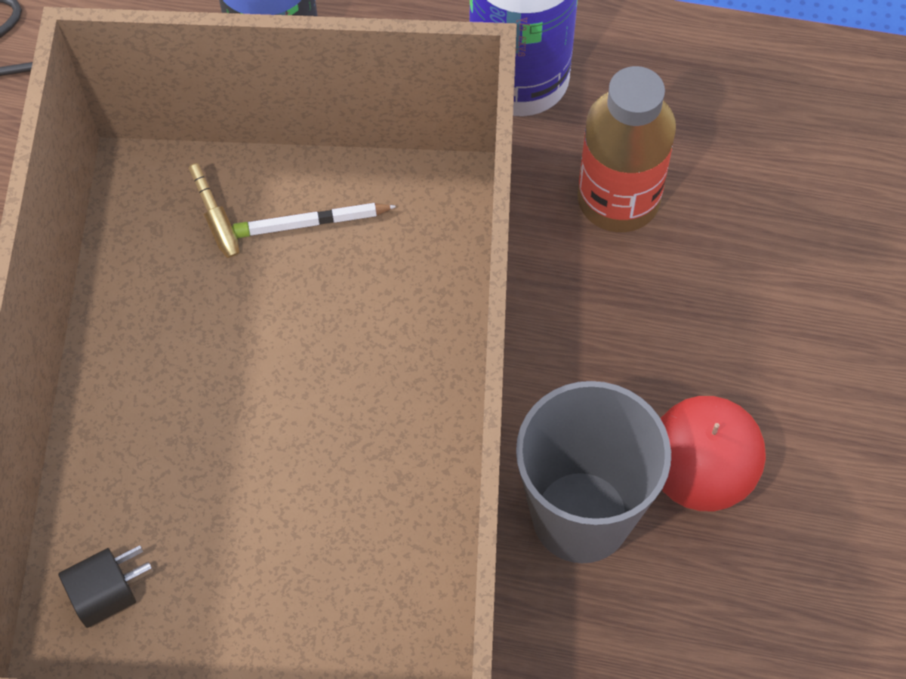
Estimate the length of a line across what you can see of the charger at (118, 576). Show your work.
True size ≈ 4.7 cm
Edge pixels: (70, 601), (148, 561)
Size in the image = √((148 − 70)² + (601 − 561)²) = 88 px
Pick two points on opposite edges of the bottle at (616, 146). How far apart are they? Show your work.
True size ≈ 4.9 cm
Edge pixels: (584, 141), (670, 157)
Size in the image = √((670 − 584)² + (157 − 141)²) = 87 px
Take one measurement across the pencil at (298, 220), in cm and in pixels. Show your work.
True size ≈ 9.5 cm
Edge pixels: (234, 231), (393, 205)
Size in the image = √((393 − 234)² + (231 − 205)²) = 161 px
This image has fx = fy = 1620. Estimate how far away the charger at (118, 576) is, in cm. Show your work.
Depth = focal length × true size / size in the image = 1620 × 4.7 / 88 = 86.5 cm
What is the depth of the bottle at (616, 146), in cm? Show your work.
Depth = focal length × true size / size in the image = 1620 × 4.9 / 87 = 91.2 cm
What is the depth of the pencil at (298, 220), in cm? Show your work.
Depth = focal length × true size / size in the image = 1620 × 9.5 / 161 = 95.6 cm
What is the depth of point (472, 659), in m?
0.847
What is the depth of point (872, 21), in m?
1.863
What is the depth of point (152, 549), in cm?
87.4
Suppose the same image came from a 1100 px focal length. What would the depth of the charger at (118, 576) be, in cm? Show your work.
Depth = focal length × true size / size in the image = 1100 × 4.7 / 88 = 58.8 cm
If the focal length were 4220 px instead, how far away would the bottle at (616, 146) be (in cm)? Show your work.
Depth = focal length × true size / size in the image = 4220 × 4.9 / 87 = 237.7 cm
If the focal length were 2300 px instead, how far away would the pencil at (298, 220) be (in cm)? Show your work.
Depth = focal length × true size / size in the image = 2300 × 9.5 / 161 = 135.7 cm
